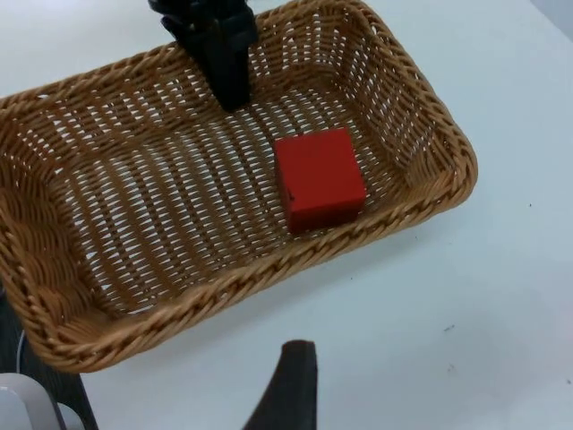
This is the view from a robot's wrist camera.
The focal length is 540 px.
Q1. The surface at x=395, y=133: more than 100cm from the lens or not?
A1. No.

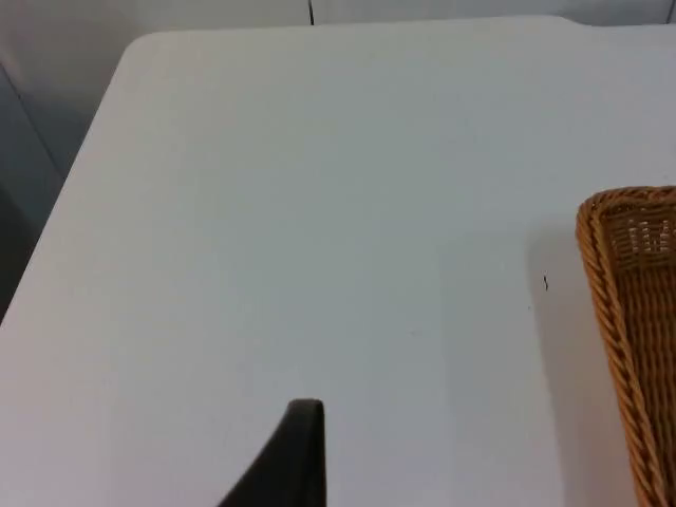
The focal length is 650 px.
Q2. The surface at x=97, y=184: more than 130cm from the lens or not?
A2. No.

